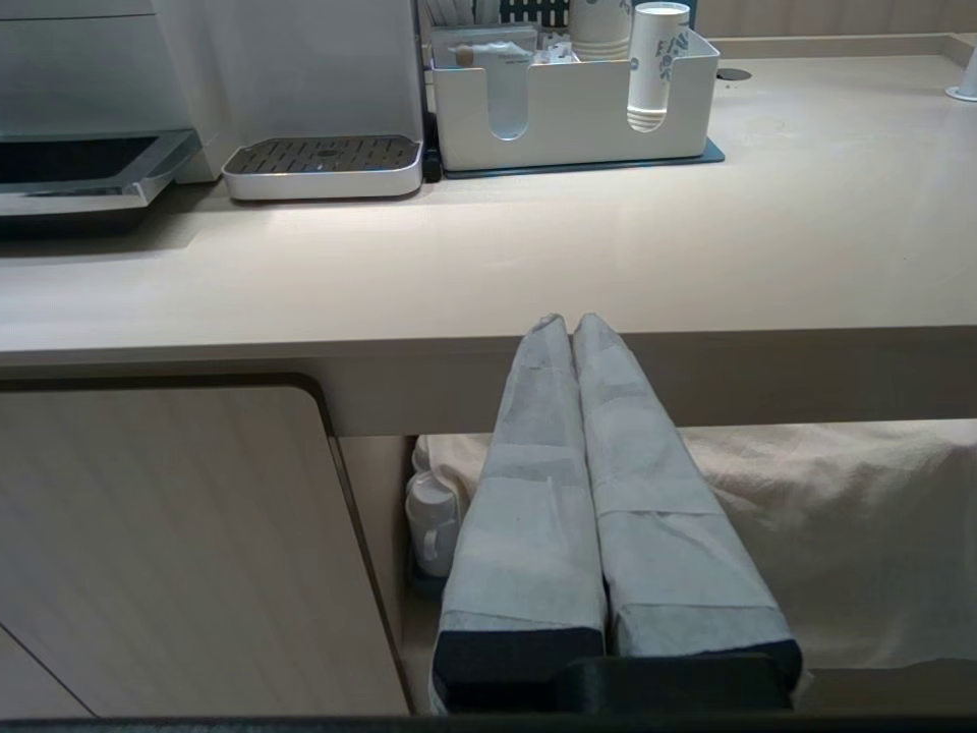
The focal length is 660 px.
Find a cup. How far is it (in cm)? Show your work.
Location: (610, 32)
Edge pixels: (569, 30), (630, 30)
Size in pixels = 630 − 569 = 61 px
True size ≈ 6.3 cm
Depth = focal length × true size ÷ size in pixels = 660 × 6.3 ÷ 61 = 68.2 cm
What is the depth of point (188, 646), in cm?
75.6
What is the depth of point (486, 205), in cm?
63.6
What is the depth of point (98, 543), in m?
0.626
